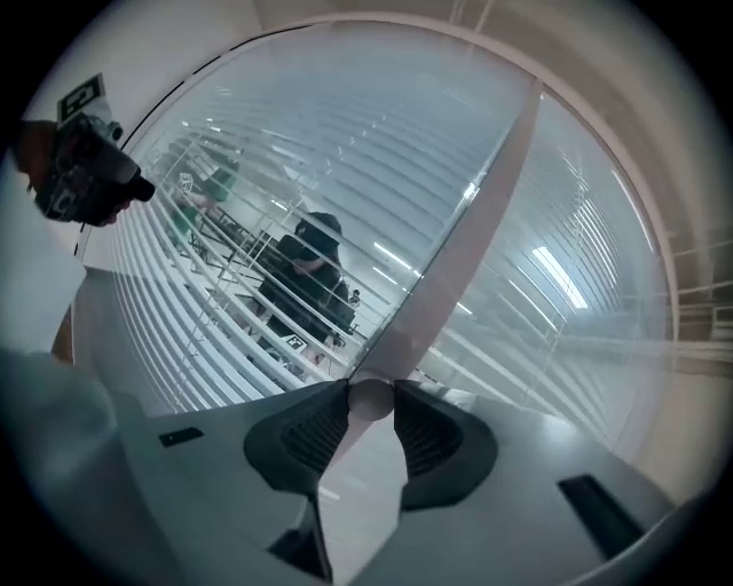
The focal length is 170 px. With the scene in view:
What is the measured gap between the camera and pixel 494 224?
0.11 m

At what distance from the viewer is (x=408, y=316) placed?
0.363ft

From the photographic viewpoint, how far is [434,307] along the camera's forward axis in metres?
0.11

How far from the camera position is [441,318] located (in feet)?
0.36

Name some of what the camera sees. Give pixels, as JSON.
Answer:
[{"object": "pale rod", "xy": [369, 403]}]

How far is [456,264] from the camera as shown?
0.11 m

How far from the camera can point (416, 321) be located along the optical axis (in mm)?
111
